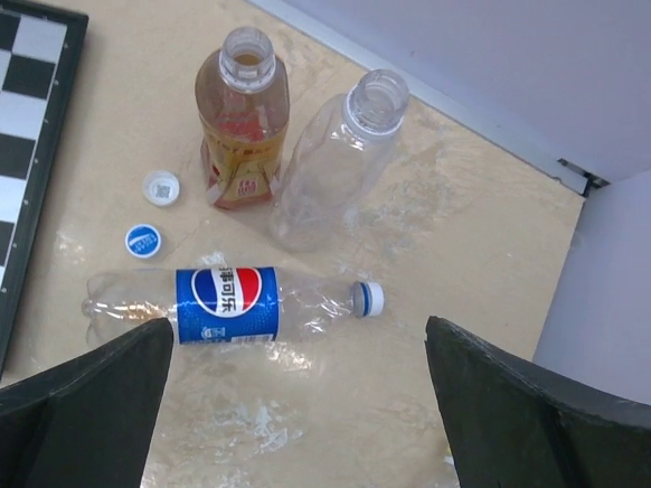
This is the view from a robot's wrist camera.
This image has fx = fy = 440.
> Setting something down next to the blue cap seen at <142, 241> but not between the blue cap seen at <142, 241> and the Pepsi bottle seen at <244, 305>, which side of the blue cap seen at <142, 241> should it go, right or left?
Left
> Taking the gripper as zero, is the white cap seen at <160, 185>'s sideways error toward the camera's left or right?
Left
> To list the Pepsi bottle seen at <244, 305> ahead of the blue cap seen at <142, 241> when naming things across the image from one edge to the other, which edge, left or right, do you begin at?
Right
> Which side of the white cap seen at <160, 185> do I put my fingers on to slide it closer to the gripper, left or right, in the camera view?
Left
